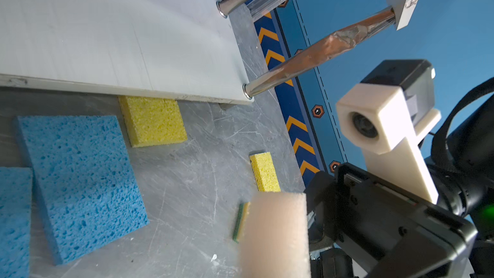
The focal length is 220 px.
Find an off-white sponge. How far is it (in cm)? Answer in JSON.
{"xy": [267, 271], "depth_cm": 7.4}
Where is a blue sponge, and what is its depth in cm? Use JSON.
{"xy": [87, 192], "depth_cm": 20.2}
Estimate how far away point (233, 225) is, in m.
0.385
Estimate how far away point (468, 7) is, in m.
0.579
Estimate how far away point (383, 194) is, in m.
0.153
